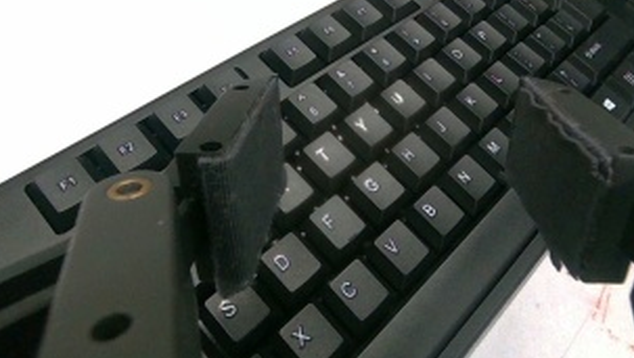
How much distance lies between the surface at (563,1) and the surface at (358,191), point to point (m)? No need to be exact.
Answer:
about 0.15 meters
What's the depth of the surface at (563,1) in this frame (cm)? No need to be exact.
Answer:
about 21 centimeters
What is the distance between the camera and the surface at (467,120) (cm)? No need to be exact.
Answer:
about 17 centimeters
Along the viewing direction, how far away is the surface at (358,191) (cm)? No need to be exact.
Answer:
about 15 centimeters
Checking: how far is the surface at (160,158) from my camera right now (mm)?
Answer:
about 147 millimeters
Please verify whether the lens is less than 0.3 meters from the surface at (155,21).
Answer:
yep
